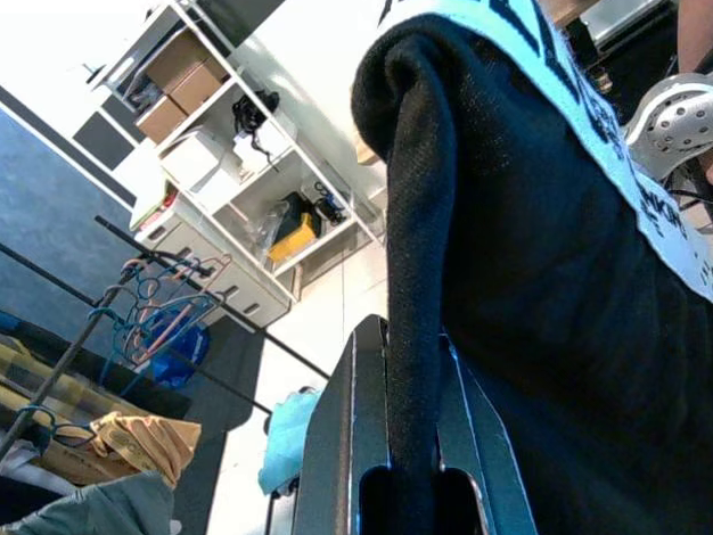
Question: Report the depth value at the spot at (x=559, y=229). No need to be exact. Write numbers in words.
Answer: Nine centimetres.

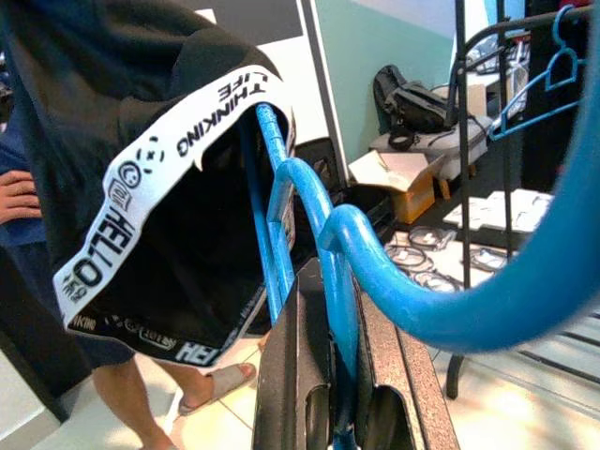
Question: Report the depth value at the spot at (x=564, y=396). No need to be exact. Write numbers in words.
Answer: Ninety-three centimetres.

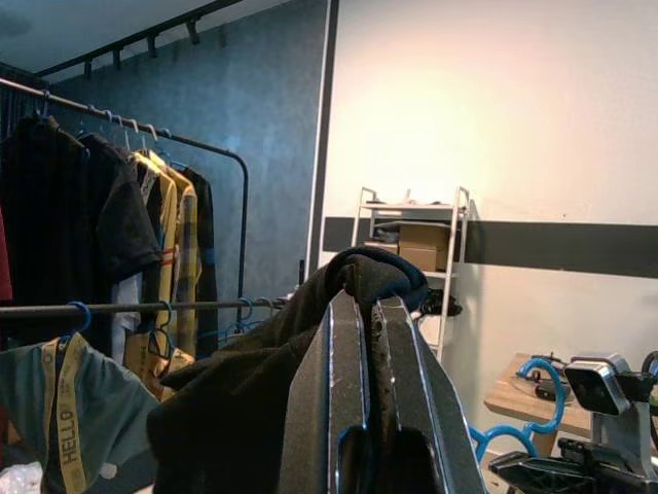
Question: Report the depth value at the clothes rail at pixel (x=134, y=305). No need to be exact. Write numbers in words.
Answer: Eighty-four centimetres.

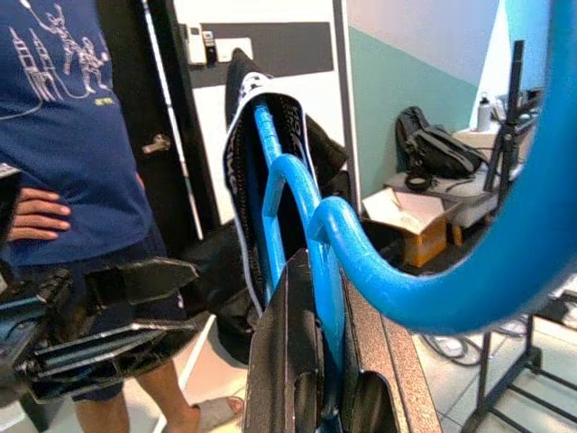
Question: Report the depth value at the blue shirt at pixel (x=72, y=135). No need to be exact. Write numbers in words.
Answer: Sixty-two centimetres.

